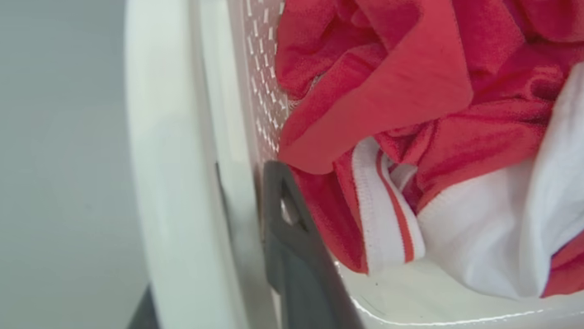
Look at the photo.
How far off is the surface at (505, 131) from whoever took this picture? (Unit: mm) About 143 millimetres
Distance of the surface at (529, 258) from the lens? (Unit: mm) About 148 millimetres
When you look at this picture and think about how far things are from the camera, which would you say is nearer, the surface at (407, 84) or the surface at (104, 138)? The surface at (407, 84)
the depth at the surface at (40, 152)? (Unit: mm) About 249 millimetres
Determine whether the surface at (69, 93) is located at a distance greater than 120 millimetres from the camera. Yes
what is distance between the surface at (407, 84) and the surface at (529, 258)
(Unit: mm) About 78 millimetres
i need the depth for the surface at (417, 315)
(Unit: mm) About 207 millimetres
